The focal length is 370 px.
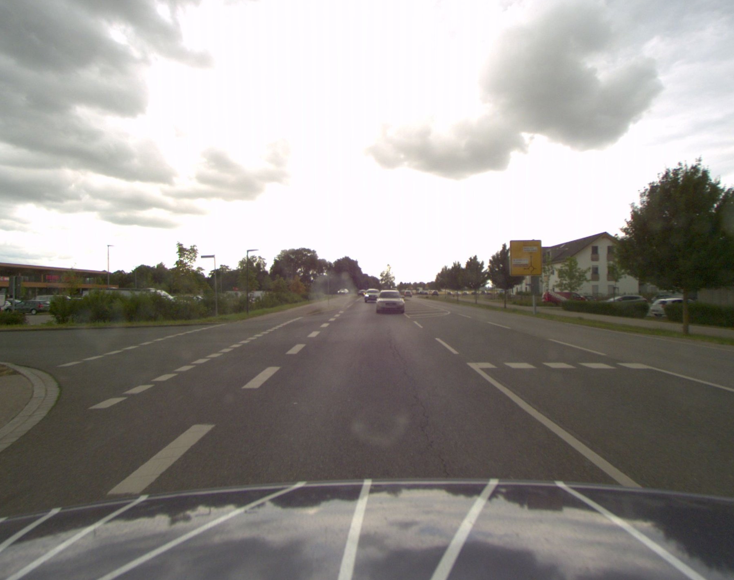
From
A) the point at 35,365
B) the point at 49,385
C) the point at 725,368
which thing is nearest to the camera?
the point at 49,385

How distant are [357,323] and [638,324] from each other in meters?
18.2

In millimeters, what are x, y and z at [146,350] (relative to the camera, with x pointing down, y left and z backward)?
(1758, 6441, -10871)

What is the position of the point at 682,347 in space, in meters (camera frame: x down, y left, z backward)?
(1.77, -9.67, -11.40)

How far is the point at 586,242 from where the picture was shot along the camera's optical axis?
182ft

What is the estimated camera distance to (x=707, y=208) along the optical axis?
51.2ft

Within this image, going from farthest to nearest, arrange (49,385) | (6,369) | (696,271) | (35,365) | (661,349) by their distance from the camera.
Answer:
(696,271), (661,349), (35,365), (6,369), (49,385)

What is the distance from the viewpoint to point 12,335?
16.3 meters

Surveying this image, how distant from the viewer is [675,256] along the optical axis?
15.4m

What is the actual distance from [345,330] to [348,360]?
18.6 ft

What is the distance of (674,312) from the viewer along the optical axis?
23807mm

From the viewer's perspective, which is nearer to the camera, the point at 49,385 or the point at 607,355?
the point at 49,385

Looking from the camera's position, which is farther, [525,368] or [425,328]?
[425,328]

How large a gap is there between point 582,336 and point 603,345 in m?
2.20

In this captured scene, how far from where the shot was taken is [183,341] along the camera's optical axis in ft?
40.9

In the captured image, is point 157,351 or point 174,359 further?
point 157,351

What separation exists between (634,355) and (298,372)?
8216 millimetres

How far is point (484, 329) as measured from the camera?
48.8ft

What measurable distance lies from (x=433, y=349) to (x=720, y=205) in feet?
45.5

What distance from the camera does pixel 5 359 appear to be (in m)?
10.00

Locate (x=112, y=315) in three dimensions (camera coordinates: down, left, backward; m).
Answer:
(1.47, 14.68, -21.50)

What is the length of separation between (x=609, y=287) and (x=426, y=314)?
43.7 meters

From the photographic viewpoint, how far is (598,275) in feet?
177
